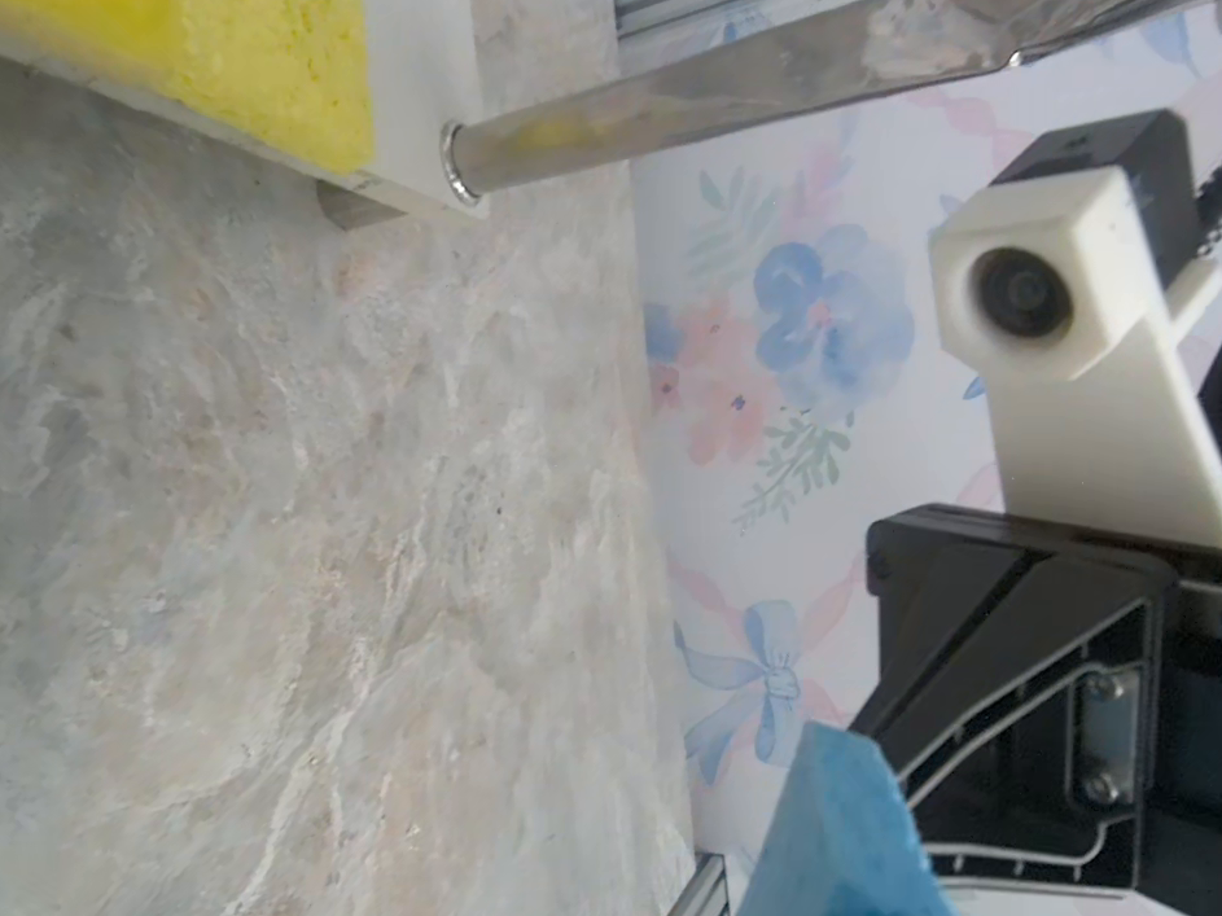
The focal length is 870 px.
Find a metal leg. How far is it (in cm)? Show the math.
Location: (988, 18)
Opposite edges: (833, 9), (858, 100)
Apparent size = √((858 − 833)² + (100 − 9)²) = 94 px
Actual size ≈ 3.1 cm
Distance from the camera = focal length × actual size ÷ apparent size = 870 × 3.1 ÷ 94 = 28.7 cm
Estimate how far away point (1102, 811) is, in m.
0.18
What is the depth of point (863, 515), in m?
0.75
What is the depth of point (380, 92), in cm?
30.6
